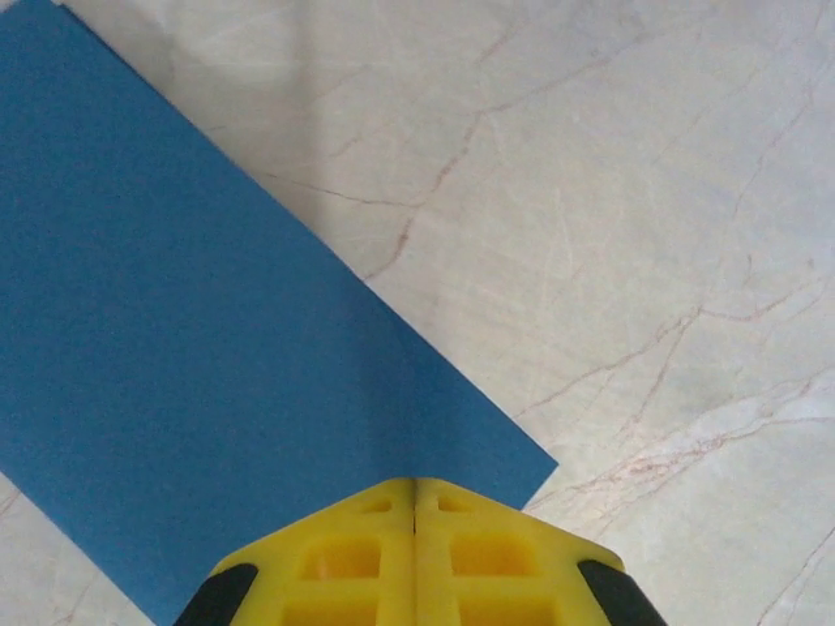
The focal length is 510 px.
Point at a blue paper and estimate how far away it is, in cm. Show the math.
Position in the image: (206, 384)
Edges: (34, 501), (297, 222)
Size in pixels = sqrt((297 - 34)^2 + (501 - 222)^2) = 383 px
True size ≈ 9.6 cm
Distance from the camera = focal length * true size / size in pixels = 510 * 9.6 / 383 = 12.8 cm
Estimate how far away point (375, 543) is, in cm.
7.0
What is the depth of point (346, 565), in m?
0.073
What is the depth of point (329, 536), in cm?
7.1
